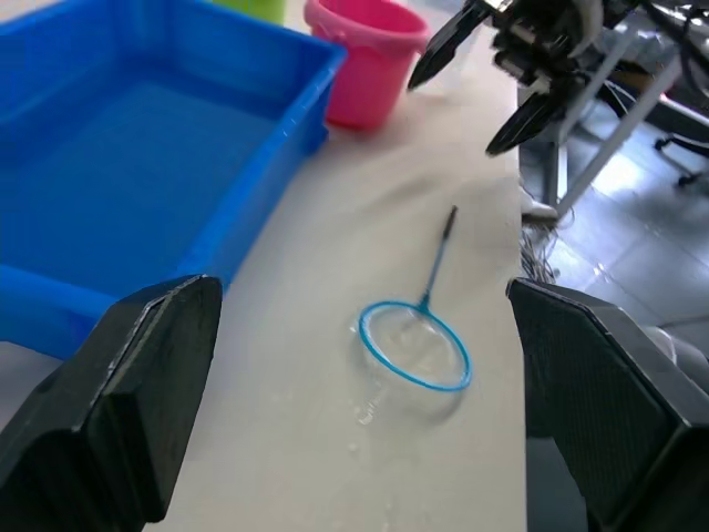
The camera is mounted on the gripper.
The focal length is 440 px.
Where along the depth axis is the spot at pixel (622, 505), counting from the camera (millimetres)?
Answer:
approx. 61 millimetres
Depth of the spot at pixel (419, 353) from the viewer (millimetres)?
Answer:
approx. 266 millimetres
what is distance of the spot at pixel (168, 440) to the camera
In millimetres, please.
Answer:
approx. 68 millimetres
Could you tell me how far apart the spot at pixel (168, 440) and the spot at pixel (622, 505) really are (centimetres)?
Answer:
approx. 6.8 centimetres
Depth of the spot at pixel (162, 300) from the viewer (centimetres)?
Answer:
approx. 7.2 centimetres
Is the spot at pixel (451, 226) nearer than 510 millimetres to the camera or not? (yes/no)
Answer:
yes
